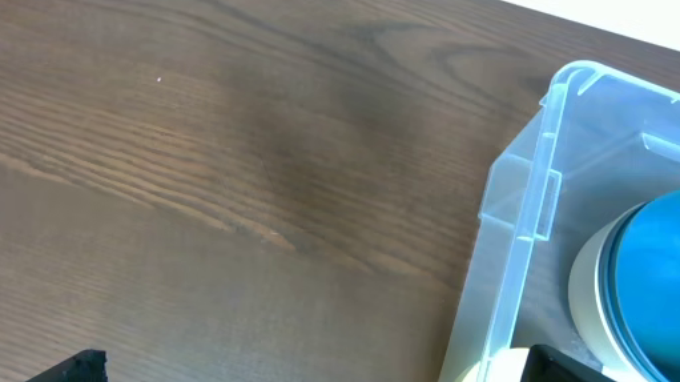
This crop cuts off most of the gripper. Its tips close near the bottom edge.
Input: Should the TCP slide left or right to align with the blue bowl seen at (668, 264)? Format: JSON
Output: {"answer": "right"}
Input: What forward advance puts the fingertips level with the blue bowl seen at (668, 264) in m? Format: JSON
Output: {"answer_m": 0.254}
